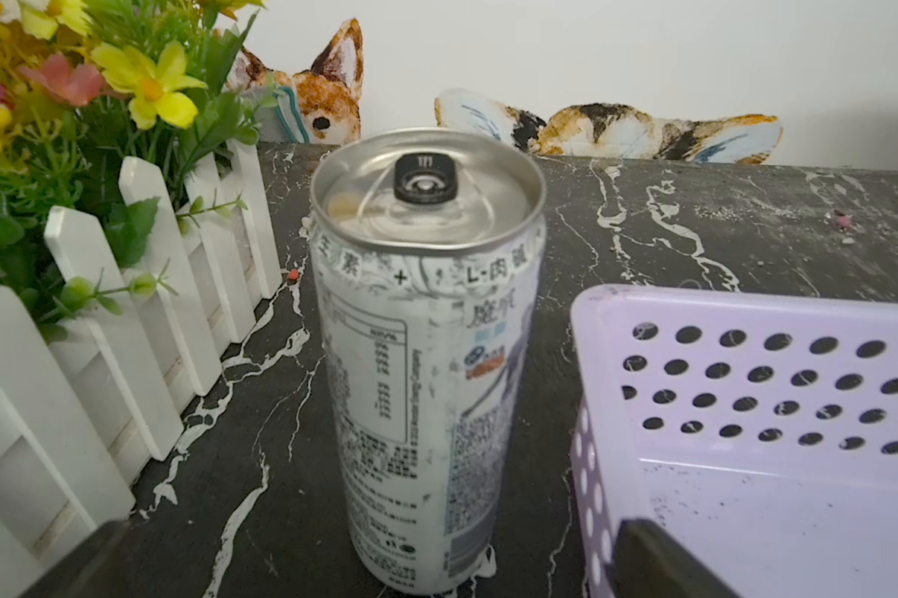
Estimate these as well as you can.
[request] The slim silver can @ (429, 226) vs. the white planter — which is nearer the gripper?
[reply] slim silver can
